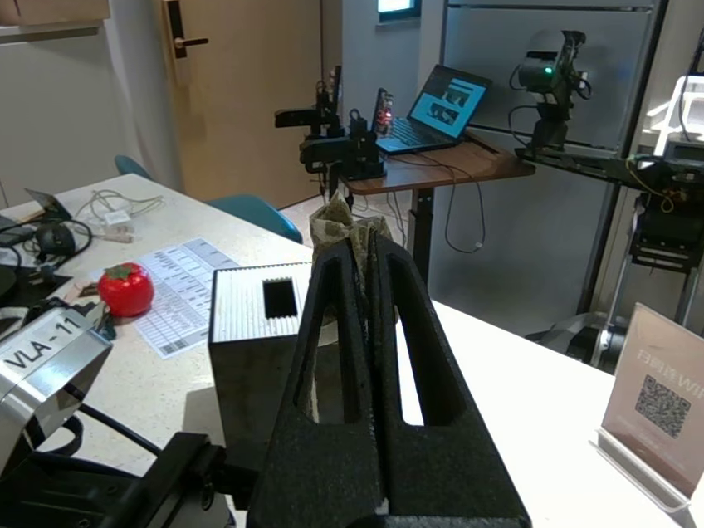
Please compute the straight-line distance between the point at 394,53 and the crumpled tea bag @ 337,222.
around 147.3 in

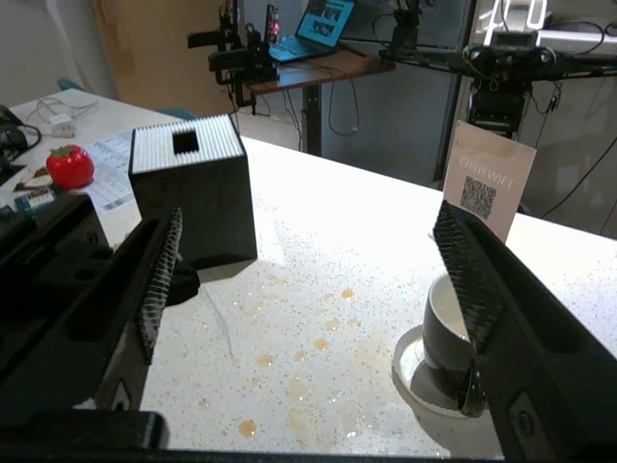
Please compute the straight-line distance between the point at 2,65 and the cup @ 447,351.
around 90.4 in

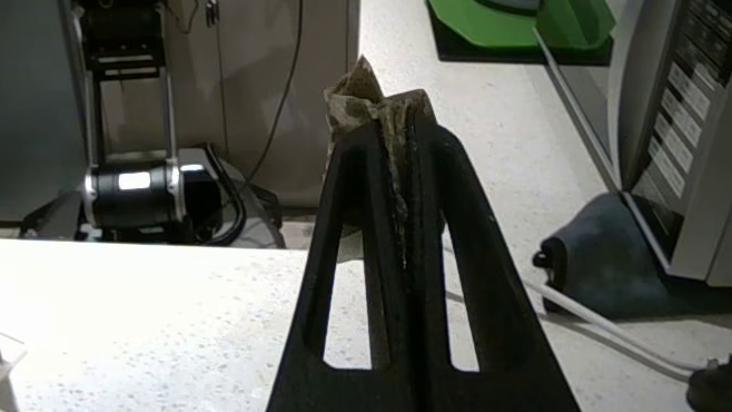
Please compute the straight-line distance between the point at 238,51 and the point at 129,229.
around 18.2 in

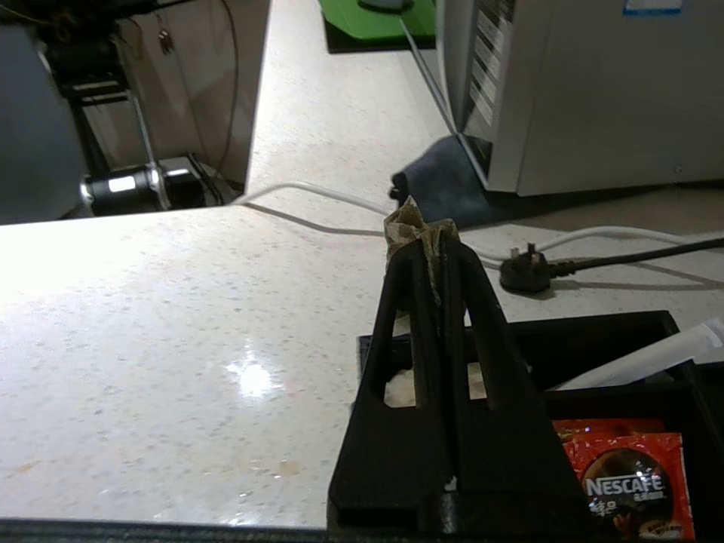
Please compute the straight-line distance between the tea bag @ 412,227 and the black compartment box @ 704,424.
around 7.3 in

